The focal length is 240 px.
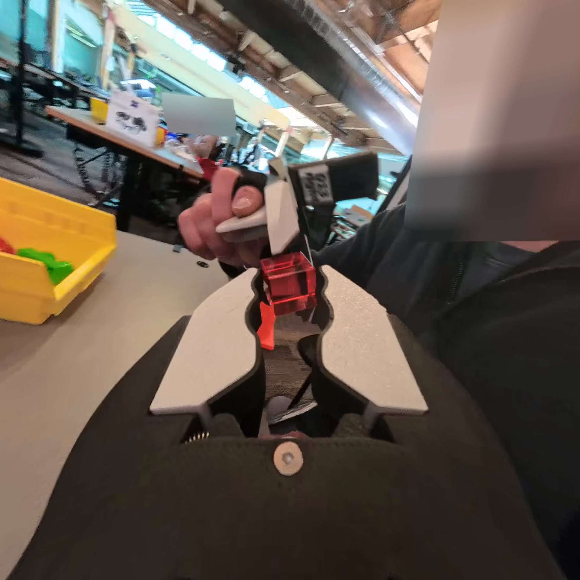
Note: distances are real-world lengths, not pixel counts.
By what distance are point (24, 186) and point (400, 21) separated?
460.8 cm

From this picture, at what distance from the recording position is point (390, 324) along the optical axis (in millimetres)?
88

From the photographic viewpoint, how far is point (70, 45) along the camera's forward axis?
4.607m

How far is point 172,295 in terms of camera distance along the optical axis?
49.4 cm

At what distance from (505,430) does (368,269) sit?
29.8cm

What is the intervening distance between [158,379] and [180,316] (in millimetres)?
416

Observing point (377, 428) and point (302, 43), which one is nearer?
point (377, 428)

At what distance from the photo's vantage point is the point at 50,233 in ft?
1.409

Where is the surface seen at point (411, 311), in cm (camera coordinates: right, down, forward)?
(16.7, 3.0, 33.5)

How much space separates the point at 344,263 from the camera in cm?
49.1

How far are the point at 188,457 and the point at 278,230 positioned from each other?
0.107 meters

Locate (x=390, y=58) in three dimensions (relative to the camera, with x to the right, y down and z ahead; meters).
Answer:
(1.513, -3.493, 3.666)

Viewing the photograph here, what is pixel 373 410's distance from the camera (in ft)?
0.202

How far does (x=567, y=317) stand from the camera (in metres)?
0.210

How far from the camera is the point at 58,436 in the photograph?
233mm

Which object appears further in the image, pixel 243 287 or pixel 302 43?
pixel 302 43

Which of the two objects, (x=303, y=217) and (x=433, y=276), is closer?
(x=303, y=217)

